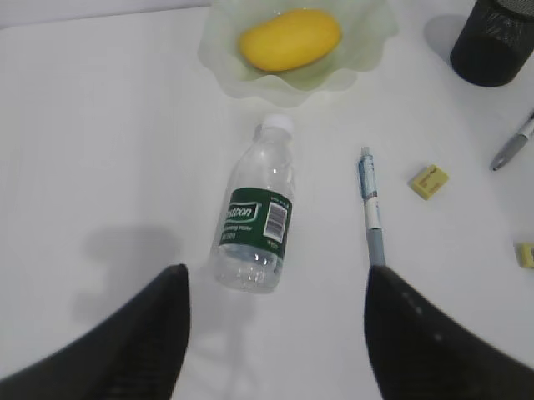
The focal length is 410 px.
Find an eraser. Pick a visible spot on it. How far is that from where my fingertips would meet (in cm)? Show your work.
Where the fingertips would meet: pixel (274, 292), depth ≈ 12.0 cm
Eraser: pixel (432, 178), depth ≈ 40.8 cm
Ahead = object depth - fingertip depth = 40.8 - 12.0 = 28.8 cm
Right of the fingertips ≈ 16.2 cm
Down from the fingertips ≈ -3.8 cm
Distance = sqrt(ahead^2 + right^2 + down^2) = sqrt(28.8^2 + 16.2^2 + (-3.8)^2) = 33.3 cm
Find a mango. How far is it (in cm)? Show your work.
Position in the image: (292, 41)
Opposite edges: (247, 60), (336, 20)
Size in pixels = sqrt((336 - 247)^2 + (60 - 20)^2) = 98 px
Physical size ≈ 11.0 cm
Depth = focal length * physical size / size in pixels = 410 * 11.0 / 98 = 46.0 cm
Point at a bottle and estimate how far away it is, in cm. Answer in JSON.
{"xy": [247, 258], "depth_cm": 33.5}
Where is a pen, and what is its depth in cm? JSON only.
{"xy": [365, 166], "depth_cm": 41.9}
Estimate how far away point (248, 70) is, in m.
0.481
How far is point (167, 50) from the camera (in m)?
0.515
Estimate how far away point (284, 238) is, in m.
0.355
